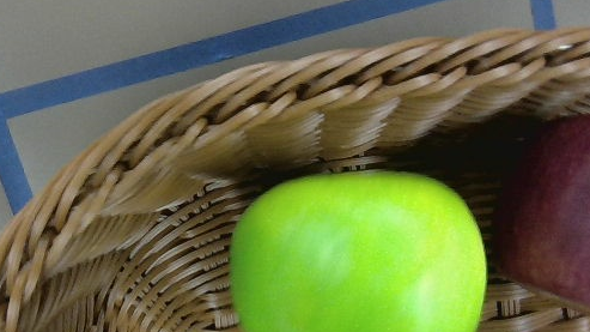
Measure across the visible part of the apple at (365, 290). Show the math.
Real size ≈ 8.5 cm
Edge pixels: (231, 290), (484, 290)
Apparent size = 484 − 231 = 253 px
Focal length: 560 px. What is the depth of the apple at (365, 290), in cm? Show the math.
Distance = focal length × real size / apparent size = 560 × 8.5 / 253 = 18.8 cm
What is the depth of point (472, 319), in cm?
18.4
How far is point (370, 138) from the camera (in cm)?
21.2
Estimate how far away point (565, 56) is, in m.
0.172
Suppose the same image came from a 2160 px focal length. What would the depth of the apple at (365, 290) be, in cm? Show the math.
Distance = focal length × real size / apparent size = 2160 × 8.5 / 253 = 72.6 cm
